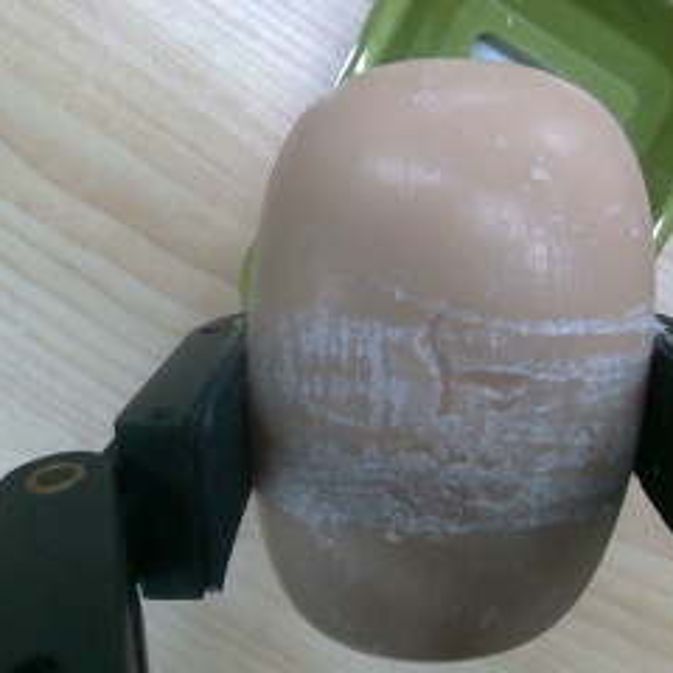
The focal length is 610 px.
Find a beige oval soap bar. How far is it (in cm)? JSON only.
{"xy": [452, 323], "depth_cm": 6.9}
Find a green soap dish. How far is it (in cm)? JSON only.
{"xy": [651, 51], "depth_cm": 16.1}
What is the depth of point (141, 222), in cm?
17.8
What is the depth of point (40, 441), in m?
0.189
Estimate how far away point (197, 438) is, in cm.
6.7
